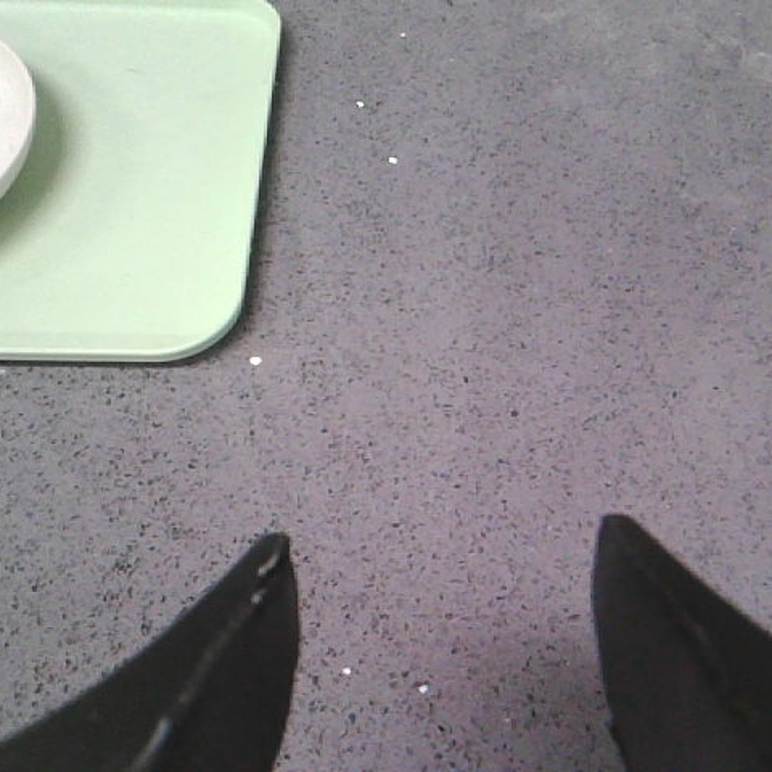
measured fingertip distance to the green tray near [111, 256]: 0.32 meters
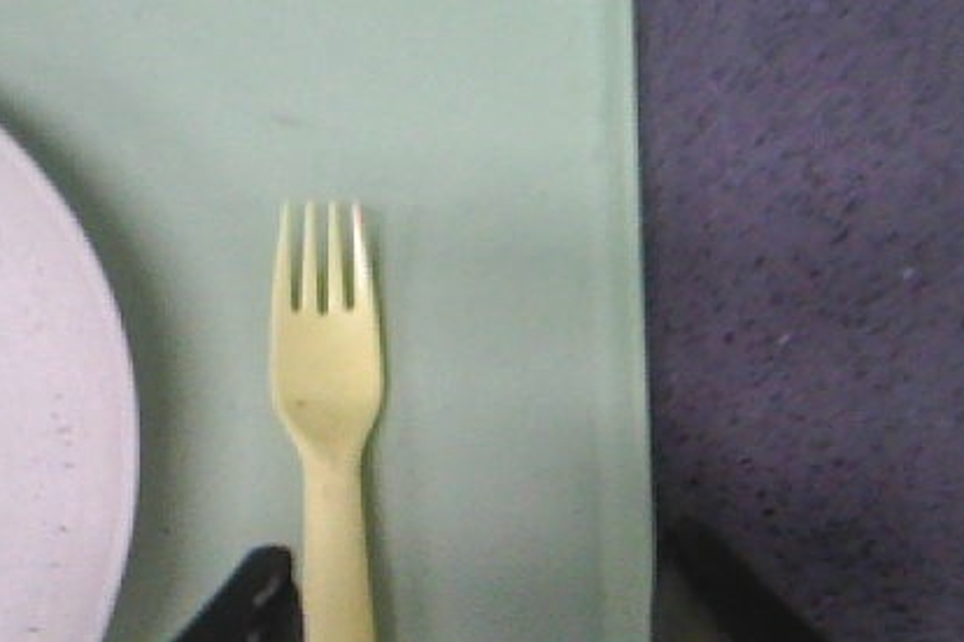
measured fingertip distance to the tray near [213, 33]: 0.20 meters
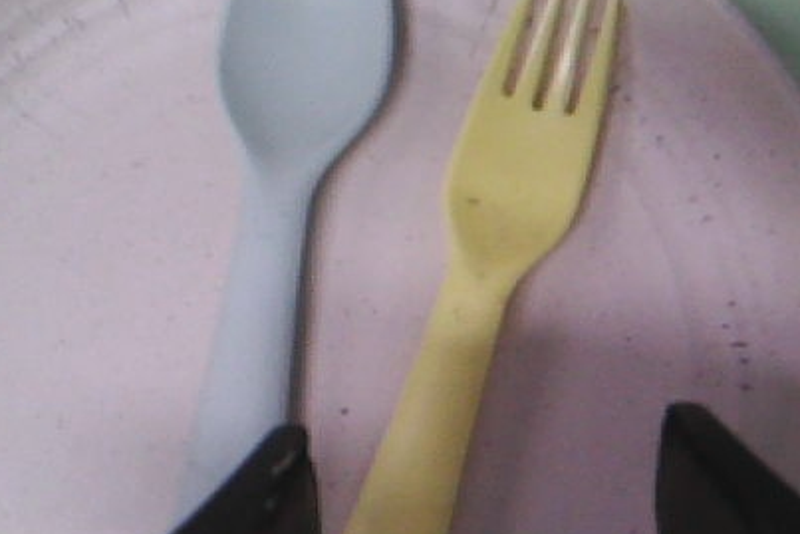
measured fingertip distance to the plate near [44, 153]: 0.12 meters
